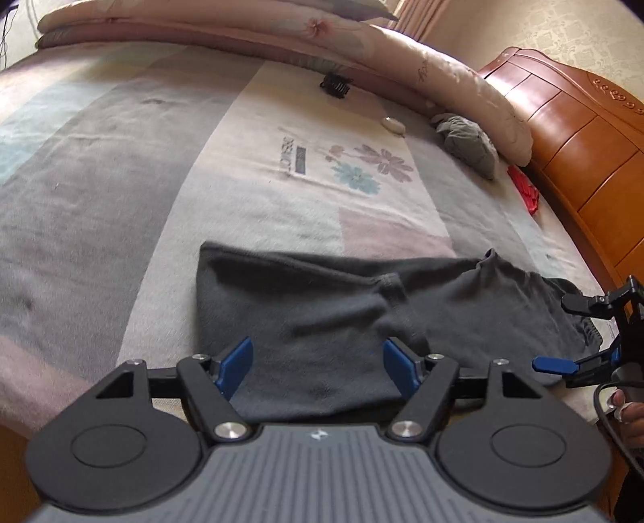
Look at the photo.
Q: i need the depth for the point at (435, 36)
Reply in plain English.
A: The point at (435, 36) appears at a camera distance of 172.8 cm.
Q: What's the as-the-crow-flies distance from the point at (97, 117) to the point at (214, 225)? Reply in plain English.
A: In the real scene, the point at (97, 117) and the point at (214, 225) are separated by 29.0 cm, point to point.
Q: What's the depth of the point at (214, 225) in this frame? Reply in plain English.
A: From where the picture was taken, the point at (214, 225) is about 25.7 cm away.
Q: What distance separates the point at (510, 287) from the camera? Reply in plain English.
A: The point at (510, 287) is at a depth of 36.1 cm.
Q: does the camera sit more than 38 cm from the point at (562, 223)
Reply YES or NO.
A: YES.
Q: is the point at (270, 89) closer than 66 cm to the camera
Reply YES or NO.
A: YES.
